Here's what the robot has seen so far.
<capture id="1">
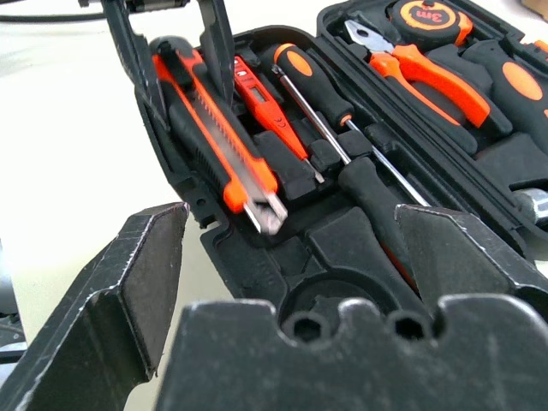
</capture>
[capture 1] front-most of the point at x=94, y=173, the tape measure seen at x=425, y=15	the point at x=94, y=173
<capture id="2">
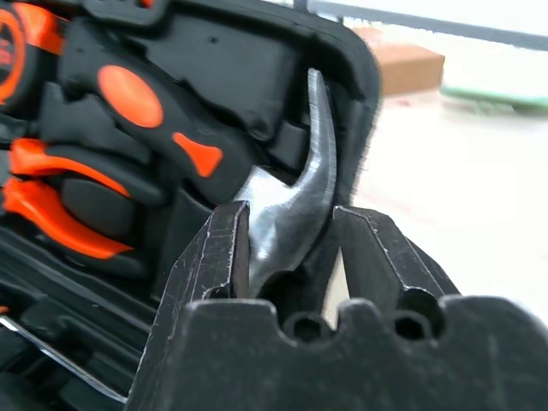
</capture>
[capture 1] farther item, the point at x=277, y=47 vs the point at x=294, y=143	the point at x=277, y=47
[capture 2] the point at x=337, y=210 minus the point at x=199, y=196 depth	-28 mm
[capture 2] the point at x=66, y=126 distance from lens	155 mm
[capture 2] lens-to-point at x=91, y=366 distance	132 mm
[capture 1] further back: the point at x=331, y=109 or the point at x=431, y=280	the point at x=331, y=109
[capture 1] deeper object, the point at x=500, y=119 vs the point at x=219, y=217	the point at x=500, y=119
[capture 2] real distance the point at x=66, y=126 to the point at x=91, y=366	105 mm
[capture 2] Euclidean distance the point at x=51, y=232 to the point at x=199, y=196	80 mm
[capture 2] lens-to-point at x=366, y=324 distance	59 mm
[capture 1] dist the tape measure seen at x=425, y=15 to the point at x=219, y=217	248 mm
